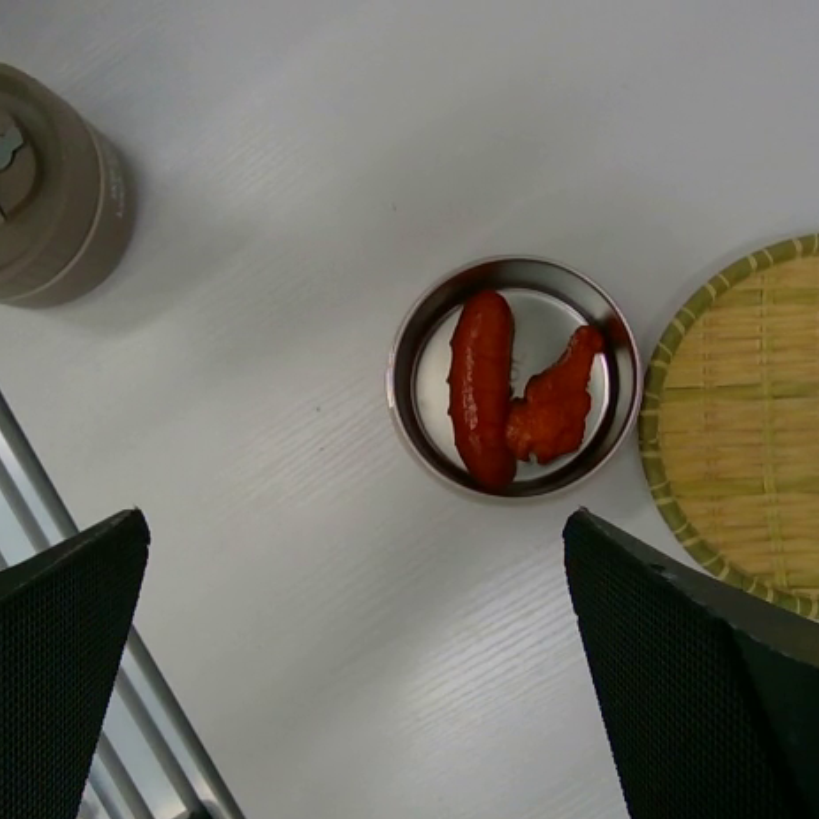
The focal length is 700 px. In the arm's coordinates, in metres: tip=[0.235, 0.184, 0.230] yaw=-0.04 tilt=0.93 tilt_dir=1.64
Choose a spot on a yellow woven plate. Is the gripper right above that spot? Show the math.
Yellow woven plate: at (802, 427)
Where the gripper would land: (414, 487)
Error right in the picture ≈ 0.187 m
Error up in the picture ≈ 0.030 m
Picture right, in the arm's axes = (cos(yaw), sin(yaw)) = (cos(-0.04), sin(-0.04)) = (0.999, -0.040)
Picture up, in the arm's axes = (-sin(yaw), cos(yaw)) = (0.040, 0.999)
Move = error right × picture right + error up × picture up = 0.187 × (0.999, -0.040) + 0.030 × (0.040, 0.999) = (0.188, 0.022) m
Target = tip + move = (0.235, 0.184) + (0.188, 0.022) = (0.423, 0.206) m
Distance to move = √(0.188² + 0.022²) = 0.189 m
Lined up (within 0.02 m)? 0.189 ≥ 0.02, so no
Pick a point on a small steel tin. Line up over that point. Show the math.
Small steel tin: at (413, 363)
Where the gripper would land: (414, 487)
Error right in the picture ≈ -0.001 m
Error up in the picture ≈ 0.064 m
Picture right, in the arm's axes = (cos(yaw), sin(yaw)) = (cos(-0.04), sin(-0.04)) = (0.999, -0.040)
Picture up, in the arm's axes = (-sin(yaw), cos(yaw)) = (0.040, 0.999)
Move = error right × picture right + error up × picture up = -0.001 × (0.999, -0.040) + 0.064 × (0.040, 0.999) = (0.002, 0.064) m
Target = tip + move = (0.235, 0.184) + (0.002, 0.064) = (0.237, 0.248) m
Distance to move = √(0.002² + 0.064²) = 0.064 m
Already lined up (within 0.02 m)? 0.064 ≥ 0.02, so no
